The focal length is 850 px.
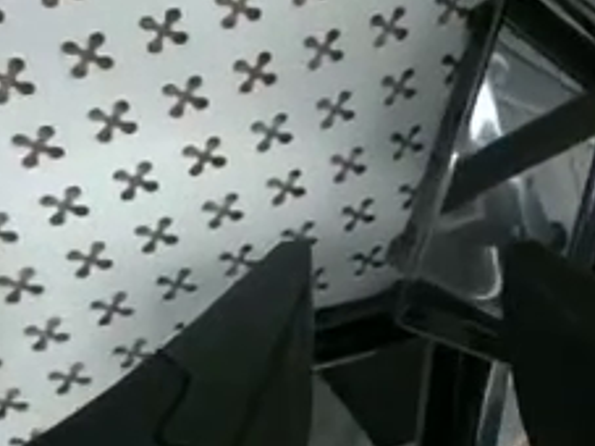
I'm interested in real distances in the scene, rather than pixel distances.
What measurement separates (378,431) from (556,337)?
0.311 feet

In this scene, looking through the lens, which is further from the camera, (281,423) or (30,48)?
(30,48)

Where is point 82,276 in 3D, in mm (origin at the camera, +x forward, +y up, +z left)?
(142, -8, 35)

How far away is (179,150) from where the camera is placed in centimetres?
13.4

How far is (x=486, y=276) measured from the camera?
15.3cm

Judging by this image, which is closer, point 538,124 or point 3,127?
point 3,127

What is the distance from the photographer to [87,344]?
0.492ft

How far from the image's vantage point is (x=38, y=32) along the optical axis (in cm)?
11.7

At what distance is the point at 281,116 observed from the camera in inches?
5.38

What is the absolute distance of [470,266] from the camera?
152 millimetres

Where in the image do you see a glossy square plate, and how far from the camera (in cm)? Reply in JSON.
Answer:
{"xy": [546, 174], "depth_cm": 15.0}

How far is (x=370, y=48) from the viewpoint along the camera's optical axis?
0.134 metres

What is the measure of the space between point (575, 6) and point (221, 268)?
73 millimetres

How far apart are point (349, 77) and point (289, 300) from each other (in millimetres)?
58

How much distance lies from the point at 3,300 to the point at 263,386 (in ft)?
0.269

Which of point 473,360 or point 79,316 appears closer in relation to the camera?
point 79,316

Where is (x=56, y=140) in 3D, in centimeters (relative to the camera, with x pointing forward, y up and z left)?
(12.7, 1.2, 3.5)

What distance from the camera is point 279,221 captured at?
0.148 meters
